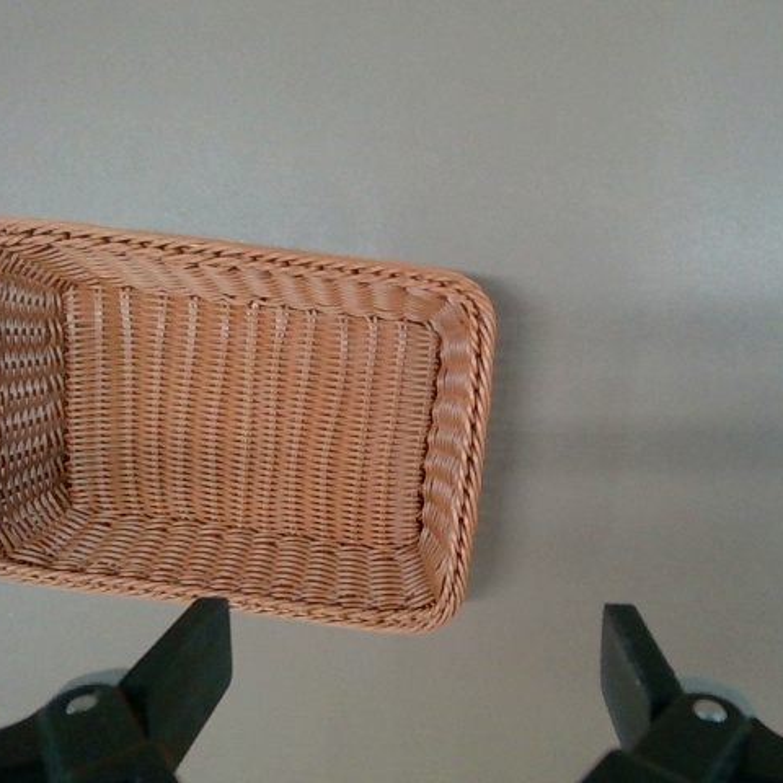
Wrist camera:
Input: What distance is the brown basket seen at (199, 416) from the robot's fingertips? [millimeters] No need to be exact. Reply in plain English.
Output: Around 356 mm, I'd say.
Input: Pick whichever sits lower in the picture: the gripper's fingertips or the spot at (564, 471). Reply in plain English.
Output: The gripper's fingertips are lower in the picture.
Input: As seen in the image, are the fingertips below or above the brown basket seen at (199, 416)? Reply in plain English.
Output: In the image, the fingertips are below the brown basket seen at (199, 416).
